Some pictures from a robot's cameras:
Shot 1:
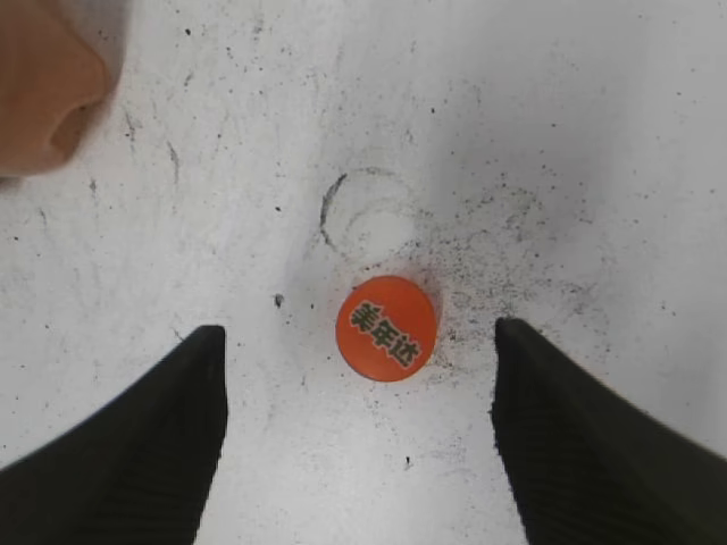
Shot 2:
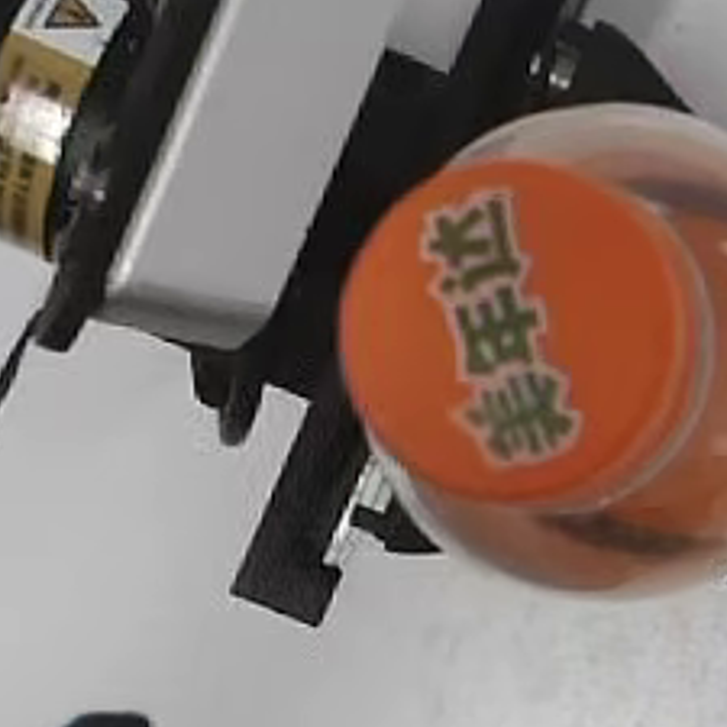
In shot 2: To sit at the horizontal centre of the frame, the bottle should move left.
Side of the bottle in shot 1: left.
